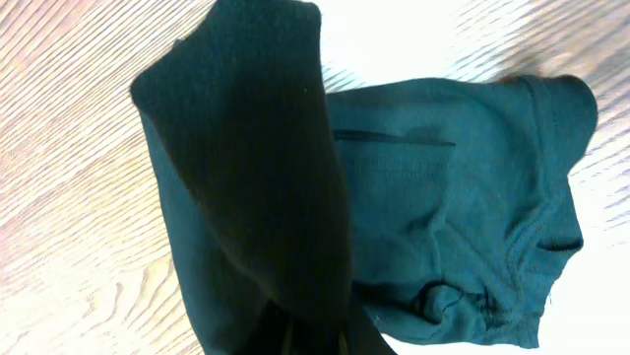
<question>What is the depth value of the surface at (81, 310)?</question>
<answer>Measured from the camera, the surface at (81, 310) is 10.8 in away.</answer>
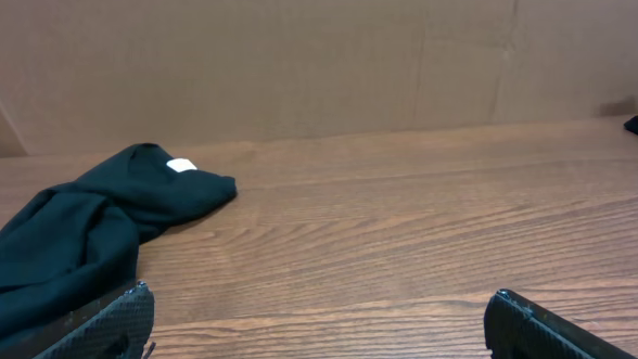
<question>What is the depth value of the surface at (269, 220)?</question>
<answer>Measured from the camera, the surface at (269, 220) is 16.2 in away.</answer>
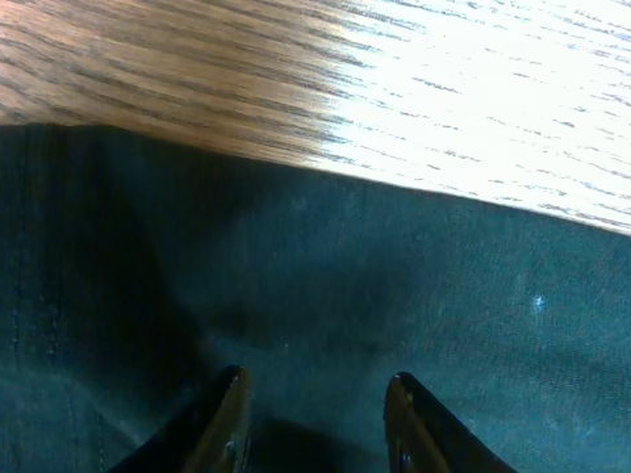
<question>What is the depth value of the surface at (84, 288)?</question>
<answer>Measured from the camera, the surface at (84, 288) is 3.9 in away.</answer>
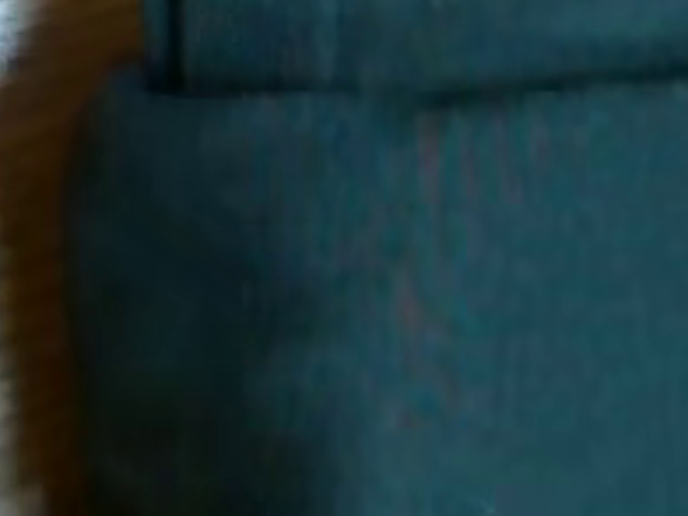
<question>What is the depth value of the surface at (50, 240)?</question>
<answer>Measured from the camera, the surface at (50, 240) is 6.7 in away.</answer>
